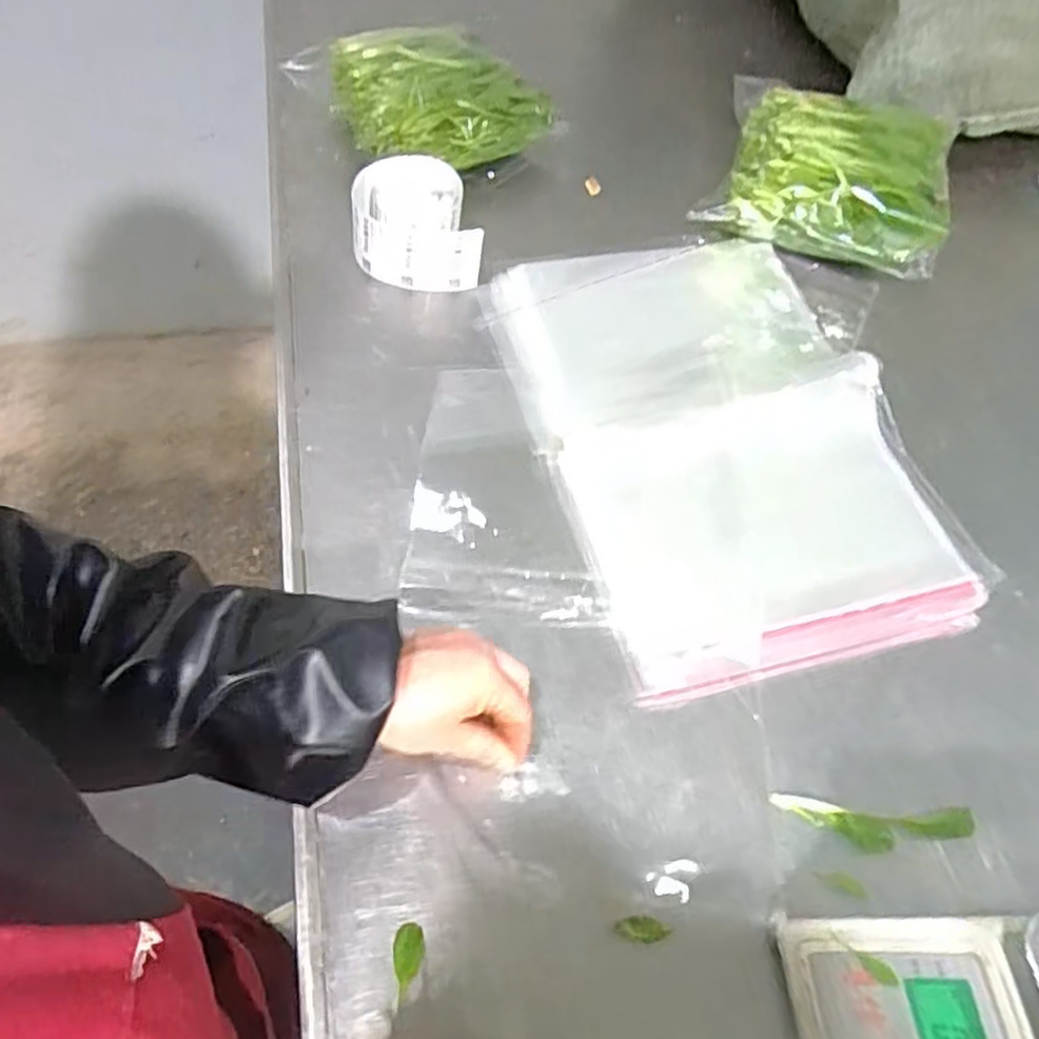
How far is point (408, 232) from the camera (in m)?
0.636
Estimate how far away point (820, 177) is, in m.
0.636
